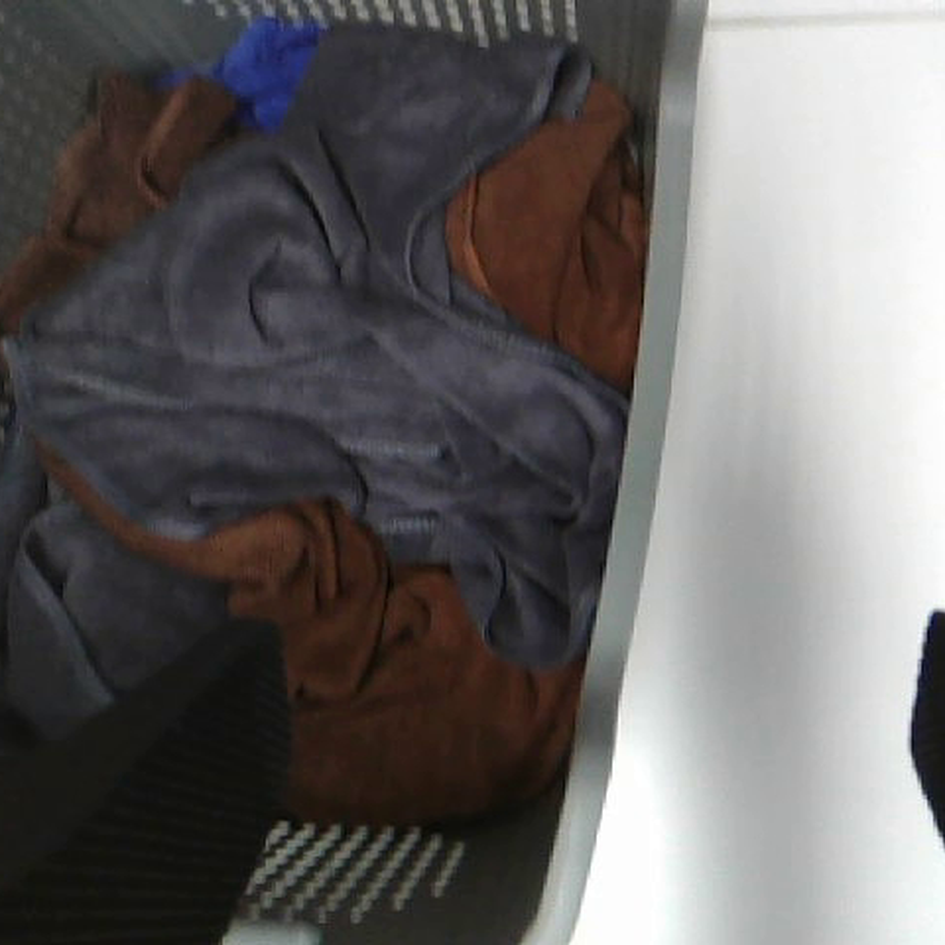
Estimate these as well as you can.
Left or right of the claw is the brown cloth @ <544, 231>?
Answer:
Left
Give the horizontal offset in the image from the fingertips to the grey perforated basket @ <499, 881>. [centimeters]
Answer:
Left 3.0 centimeters
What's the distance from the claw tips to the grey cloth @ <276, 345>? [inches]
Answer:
About 11.8 inches
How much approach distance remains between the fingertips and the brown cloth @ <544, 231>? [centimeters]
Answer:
About 29.3 centimeters
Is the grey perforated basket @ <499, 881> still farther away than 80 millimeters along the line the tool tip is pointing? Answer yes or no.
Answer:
Yes
